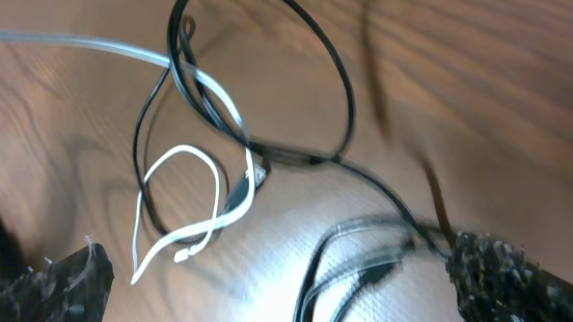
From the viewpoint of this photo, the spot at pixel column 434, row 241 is 203 millimeters away.
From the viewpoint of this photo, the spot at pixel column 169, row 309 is 291 millimeters away.
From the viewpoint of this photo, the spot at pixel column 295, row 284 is 240 millimeters away.
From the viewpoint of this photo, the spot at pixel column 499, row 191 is 192 millimeters away.
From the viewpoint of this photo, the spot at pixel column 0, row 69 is 531 millimeters away.
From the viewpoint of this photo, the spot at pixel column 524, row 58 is 195 millimeters away.
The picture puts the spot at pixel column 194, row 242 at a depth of 288 millimeters.
